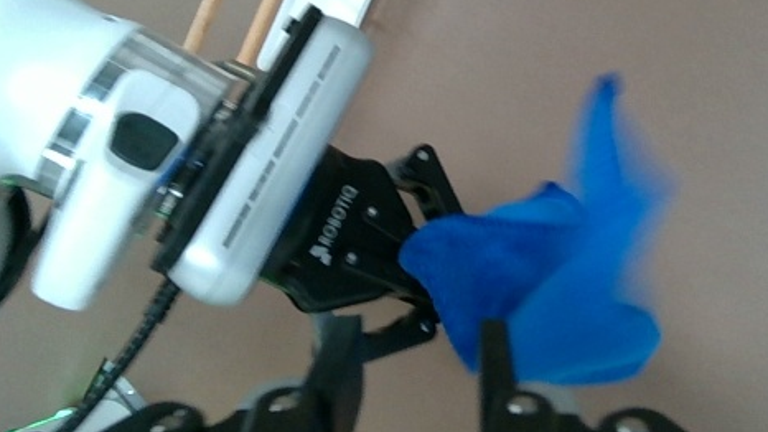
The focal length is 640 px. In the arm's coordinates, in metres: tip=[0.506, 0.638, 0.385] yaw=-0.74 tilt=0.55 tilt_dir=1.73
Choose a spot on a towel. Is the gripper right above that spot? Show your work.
Towel: at (552, 277)
Spot straight below the gripper: (658, 287)
Error right in the picture ≈ 0.021 m (measured in the arm's xy plane; from this camera angle, the point appears left of the landing spot)
Error up in the picture ≈ 0.017 m
Picture right, in the arm's axes = (cos(yaw), sin(yaw)) = (cos(-0.74), sin(-0.74)) = (0.738, -0.674)
Picture up, in the arm's axes = (-sin(yaw), cos(yaw)) = (0.674, 0.738)
Move = error right × picture right + error up × picture up = 0.021 × (0.738, -0.674) + 0.017 × (0.674, 0.738) = (0.027, -0.002) m
Goal = tip + move = (0.506, 0.638) + (0.027, -0.002) = (0.533, 0.636) m
Distance to move = √(0.027² + (-0.002)²) = 0.027 m
Lined up (within 0.02 m)? 0.027 ≥ 0.02, so no
